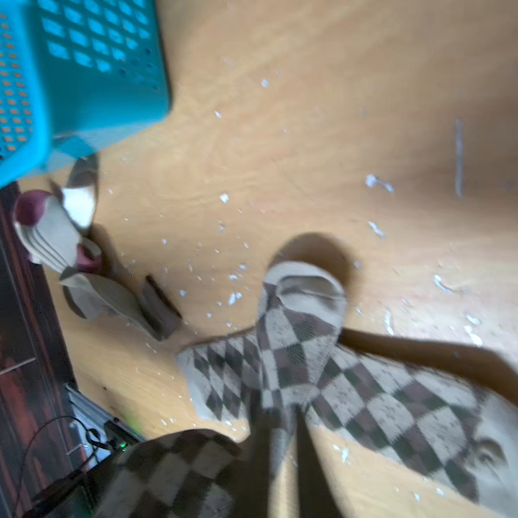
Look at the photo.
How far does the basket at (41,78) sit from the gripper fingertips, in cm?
18.3
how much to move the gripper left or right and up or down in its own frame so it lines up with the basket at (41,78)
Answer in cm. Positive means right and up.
(-11.6, 9.8)
